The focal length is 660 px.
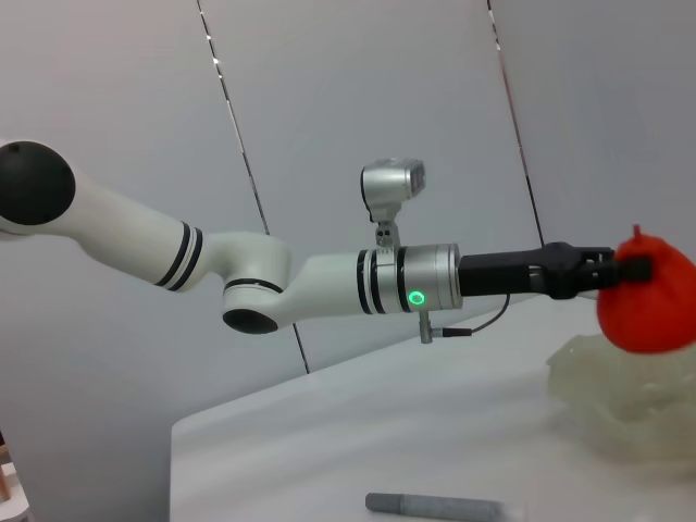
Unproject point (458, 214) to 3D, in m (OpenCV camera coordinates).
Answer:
(0.153, -0.070, 0.977)

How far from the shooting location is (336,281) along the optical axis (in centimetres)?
55.6

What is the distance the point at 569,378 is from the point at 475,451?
0.103 meters

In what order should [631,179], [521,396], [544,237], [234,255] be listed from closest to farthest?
[234,255] → [521,396] → [631,179] → [544,237]

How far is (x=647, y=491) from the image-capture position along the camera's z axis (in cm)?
46.0

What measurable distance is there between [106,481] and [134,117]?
483mm

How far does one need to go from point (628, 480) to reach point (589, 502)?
0.123ft

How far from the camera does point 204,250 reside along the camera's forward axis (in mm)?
588

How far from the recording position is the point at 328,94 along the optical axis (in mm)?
912

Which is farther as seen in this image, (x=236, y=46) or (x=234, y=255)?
(x=236, y=46)

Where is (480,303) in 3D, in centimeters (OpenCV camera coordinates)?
(19.0, 6.4, 100.2)

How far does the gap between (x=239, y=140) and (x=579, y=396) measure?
55.7 cm

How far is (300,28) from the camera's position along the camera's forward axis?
2.933 ft

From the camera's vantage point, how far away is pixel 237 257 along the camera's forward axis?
595mm

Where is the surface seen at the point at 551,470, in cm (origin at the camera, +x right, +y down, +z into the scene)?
(15.3, 16.2, 51.8)

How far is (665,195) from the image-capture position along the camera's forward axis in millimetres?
732

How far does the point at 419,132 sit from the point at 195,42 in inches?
12.87

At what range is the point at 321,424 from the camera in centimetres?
73.3

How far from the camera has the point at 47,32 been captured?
820 mm

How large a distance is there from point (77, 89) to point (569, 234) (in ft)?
2.241

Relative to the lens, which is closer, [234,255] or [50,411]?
[234,255]

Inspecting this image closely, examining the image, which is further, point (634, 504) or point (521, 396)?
point (521, 396)

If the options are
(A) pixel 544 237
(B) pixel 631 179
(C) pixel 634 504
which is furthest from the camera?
(A) pixel 544 237
